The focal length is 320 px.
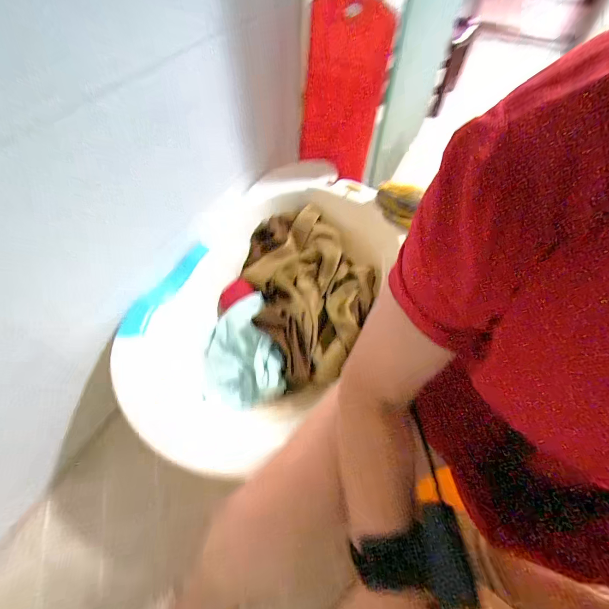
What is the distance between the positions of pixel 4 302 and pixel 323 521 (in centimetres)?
70.0

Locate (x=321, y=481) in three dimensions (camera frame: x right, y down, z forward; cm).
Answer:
(3.7, 38.7, 72.3)

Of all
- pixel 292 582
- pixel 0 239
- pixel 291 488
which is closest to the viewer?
pixel 0 239

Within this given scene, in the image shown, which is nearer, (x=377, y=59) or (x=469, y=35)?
(x=377, y=59)

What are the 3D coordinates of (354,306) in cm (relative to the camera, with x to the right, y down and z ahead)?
(12.5, 0.4, 81.9)

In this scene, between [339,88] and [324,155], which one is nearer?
[339,88]

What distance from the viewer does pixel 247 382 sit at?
0.80 metres

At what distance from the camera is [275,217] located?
35.89 inches

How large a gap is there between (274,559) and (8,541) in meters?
0.49

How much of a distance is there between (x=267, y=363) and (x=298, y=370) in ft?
0.25

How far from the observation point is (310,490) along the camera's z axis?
70.7cm

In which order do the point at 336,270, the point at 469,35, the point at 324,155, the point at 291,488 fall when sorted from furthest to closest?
the point at 469,35
the point at 324,155
the point at 336,270
the point at 291,488

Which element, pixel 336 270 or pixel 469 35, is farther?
pixel 469 35

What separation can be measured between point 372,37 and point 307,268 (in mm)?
609

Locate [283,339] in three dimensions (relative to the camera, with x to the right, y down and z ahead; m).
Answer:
(-0.052, 0.085, 0.794)

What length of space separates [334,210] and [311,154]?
0.26m

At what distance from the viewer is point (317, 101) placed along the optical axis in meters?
0.89

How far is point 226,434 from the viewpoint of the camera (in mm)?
728

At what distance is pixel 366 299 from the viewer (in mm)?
818

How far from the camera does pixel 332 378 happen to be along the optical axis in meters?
0.77

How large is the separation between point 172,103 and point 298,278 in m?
0.48

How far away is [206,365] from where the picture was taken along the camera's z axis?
0.80 meters

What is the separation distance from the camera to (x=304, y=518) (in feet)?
2.23
